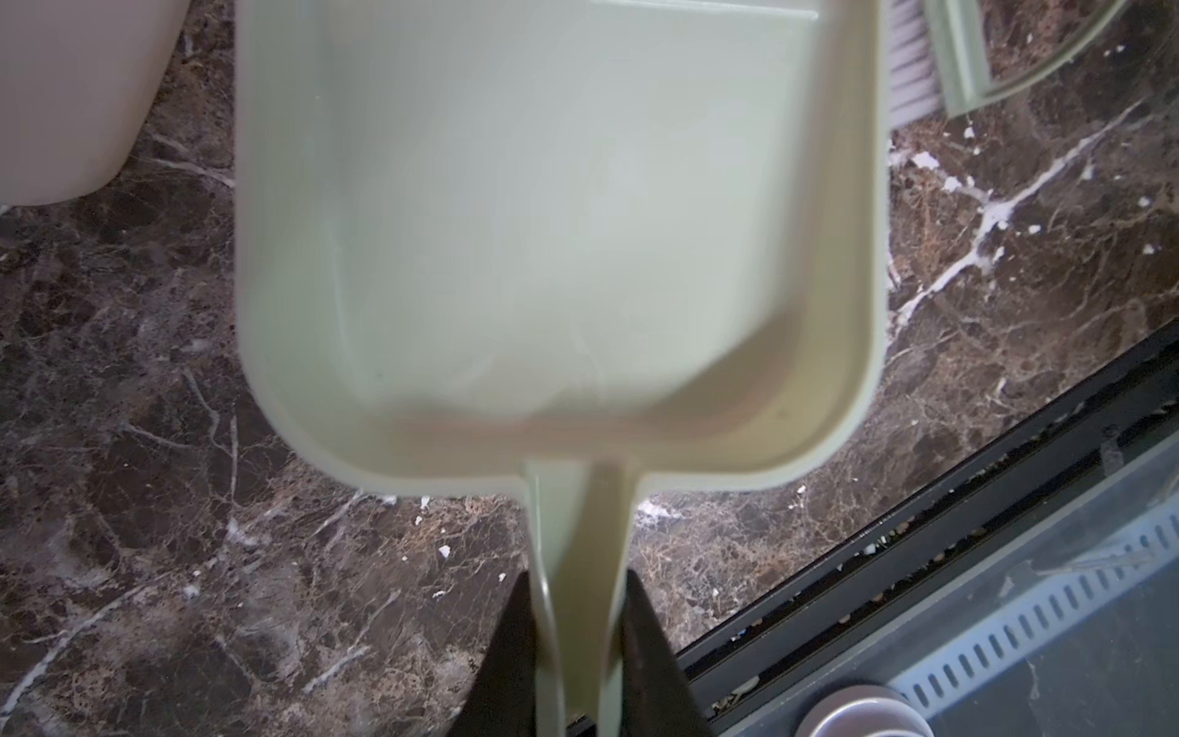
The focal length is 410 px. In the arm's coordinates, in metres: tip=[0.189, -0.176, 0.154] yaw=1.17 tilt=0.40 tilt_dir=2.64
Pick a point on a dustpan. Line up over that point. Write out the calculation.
Dustpan: pixel (562, 203)
Spot straight below the gripper: (574, 596)
Offset right in the image: about -0.001 m
Offset up in the image: about 0.083 m
Image right, in the arm's axes = (cos(yaw), sin(yaw)) = (cos(1.17), sin(1.17)) = (0.390, 0.921)
Image up, in the arm's axes = (-sin(yaw), cos(yaw)) = (-0.921, 0.390)
Move = offset right * image right + offset up * image up = -0.001 * (0.390, 0.921) + 0.083 * (-0.921, 0.390) = (-0.077, 0.031) m
Target = tip + move = (0.189, -0.176) + (-0.077, 0.031) = (0.112, -0.145) m
Length of the move = sqrt((-0.077)^2 + 0.031^2) = 0.083 m
Lined up to begin with (within 0.02 m)? 0.083 >= 0.02, so no
